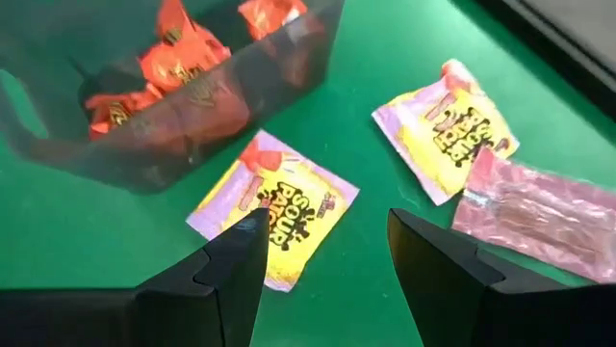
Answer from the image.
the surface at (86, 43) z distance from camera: 23.0cm
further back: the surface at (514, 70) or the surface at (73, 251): the surface at (514, 70)
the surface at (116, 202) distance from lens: 21.3cm
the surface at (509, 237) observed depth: 19.6cm
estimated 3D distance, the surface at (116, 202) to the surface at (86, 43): 12.2cm
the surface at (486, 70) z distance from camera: 24.6cm
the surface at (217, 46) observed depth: 23.5cm
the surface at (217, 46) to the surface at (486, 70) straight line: 21.1cm
